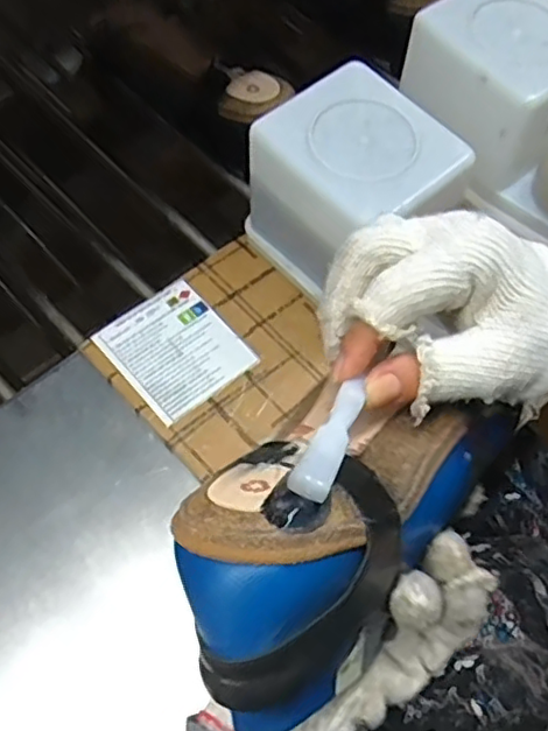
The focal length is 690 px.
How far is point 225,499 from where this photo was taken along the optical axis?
8.76 inches

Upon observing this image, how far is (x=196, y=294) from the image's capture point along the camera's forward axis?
49.1 centimetres

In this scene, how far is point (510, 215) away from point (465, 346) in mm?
278

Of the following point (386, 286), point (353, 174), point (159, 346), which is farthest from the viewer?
point (159, 346)

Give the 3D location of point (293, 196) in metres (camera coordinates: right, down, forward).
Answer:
(0.012, -0.102, 0.432)

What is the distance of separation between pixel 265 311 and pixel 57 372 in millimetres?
144

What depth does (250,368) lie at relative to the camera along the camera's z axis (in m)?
0.463

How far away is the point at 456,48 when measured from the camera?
1.529 feet

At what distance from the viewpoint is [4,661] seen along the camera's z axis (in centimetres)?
38.0

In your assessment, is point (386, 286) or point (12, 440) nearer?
point (386, 286)

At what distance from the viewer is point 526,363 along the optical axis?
274 mm

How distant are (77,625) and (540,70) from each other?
450 mm

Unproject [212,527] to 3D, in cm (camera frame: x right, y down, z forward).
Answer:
(-1.9, 5.0, 21.1)

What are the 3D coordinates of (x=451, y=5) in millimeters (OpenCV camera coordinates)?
(121, -241, 484)

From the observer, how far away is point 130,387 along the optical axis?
457 millimetres

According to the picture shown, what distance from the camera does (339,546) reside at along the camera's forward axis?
0.215m

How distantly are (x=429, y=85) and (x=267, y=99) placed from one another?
0.132 meters

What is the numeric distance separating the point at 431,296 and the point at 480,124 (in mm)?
276

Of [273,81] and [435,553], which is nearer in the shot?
[435,553]

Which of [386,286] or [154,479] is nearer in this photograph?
[386,286]

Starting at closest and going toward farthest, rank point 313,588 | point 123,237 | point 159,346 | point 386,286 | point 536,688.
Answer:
1. point 313,588
2. point 386,286
3. point 536,688
4. point 159,346
5. point 123,237

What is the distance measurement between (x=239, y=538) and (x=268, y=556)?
10 millimetres

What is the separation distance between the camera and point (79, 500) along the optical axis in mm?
425
